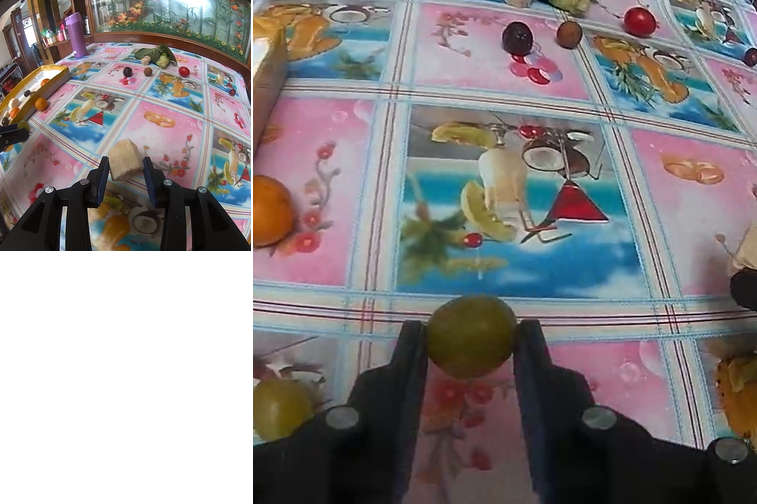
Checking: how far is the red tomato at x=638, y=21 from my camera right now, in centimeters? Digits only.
36.9
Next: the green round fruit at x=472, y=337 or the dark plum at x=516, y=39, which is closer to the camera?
green round fruit
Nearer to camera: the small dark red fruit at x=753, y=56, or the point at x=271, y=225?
point at x=271, y=225
